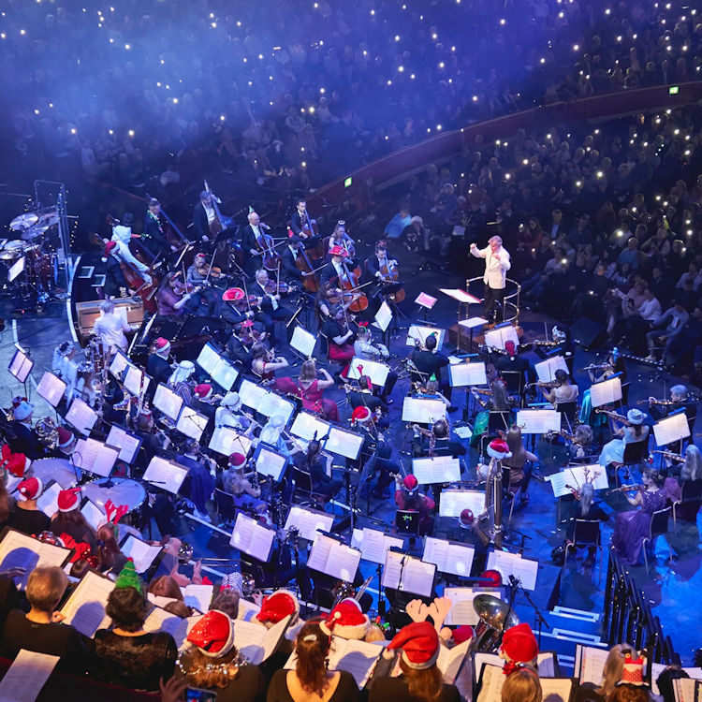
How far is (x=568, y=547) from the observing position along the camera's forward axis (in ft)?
34.9

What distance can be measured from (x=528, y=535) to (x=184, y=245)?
31.0ft

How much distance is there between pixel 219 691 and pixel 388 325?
10196 millimetres

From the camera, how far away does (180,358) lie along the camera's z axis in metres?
14.6

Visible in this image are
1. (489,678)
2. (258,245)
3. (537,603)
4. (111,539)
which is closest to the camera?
(489,678)

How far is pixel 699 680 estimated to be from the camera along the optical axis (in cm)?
580

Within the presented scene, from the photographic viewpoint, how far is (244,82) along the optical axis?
73.2ft

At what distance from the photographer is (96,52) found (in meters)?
22.1

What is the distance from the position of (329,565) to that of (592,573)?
12.7 feet

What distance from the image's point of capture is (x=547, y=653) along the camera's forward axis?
6.06 m

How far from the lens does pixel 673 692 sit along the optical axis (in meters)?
5.77

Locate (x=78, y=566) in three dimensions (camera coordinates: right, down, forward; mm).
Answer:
(-2373, 1876, 7098)

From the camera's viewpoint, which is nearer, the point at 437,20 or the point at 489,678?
the point at 489,678

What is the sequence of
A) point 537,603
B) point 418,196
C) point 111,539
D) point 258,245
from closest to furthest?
point 111,539 < point 537,603 < point 258,245 < point 418,196

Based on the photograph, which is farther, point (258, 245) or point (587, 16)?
point (587, 16)

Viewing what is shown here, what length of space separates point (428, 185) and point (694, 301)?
7.86m

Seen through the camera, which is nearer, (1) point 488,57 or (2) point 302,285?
(2) point 302,285

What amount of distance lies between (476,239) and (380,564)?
11.5 meters

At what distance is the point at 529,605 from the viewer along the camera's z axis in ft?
32.3

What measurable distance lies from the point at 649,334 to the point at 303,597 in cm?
896

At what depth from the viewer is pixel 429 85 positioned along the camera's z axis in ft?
75.8

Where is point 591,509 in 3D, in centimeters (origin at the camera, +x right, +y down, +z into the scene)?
(304, 201, 1032)

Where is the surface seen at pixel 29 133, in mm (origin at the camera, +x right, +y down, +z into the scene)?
(-8168, -5529, 20734)
